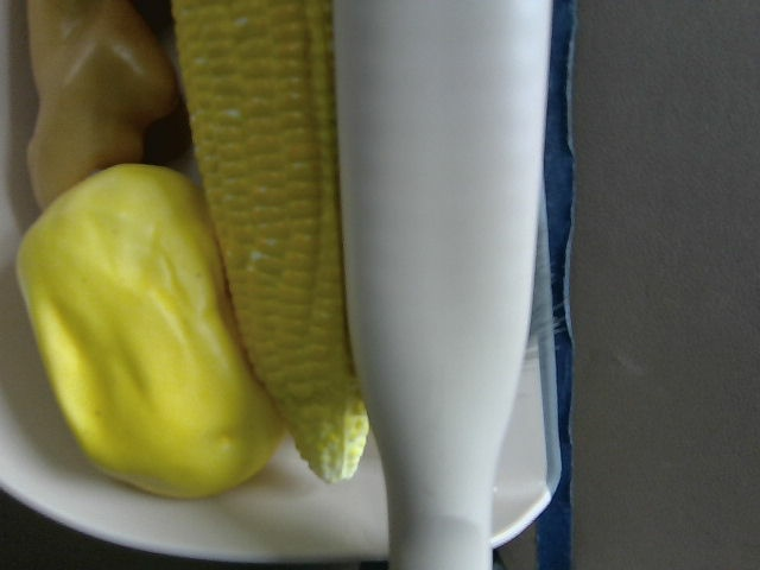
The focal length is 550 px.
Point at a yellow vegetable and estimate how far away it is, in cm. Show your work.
Position in the image: (164, 404)
Endpoints: (88, 178), (198, 495)
Span in pixels = √((198 − 88)² + (495 − 178)²) = 336 px
True span ≈ 7.8 cm
Depth = focal length × true span ÷ span in pixels = 550 × 7.8 ÷ 336 = 12.8 cm
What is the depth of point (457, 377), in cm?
8.8
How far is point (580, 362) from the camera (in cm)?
16.2
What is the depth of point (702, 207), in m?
0.149
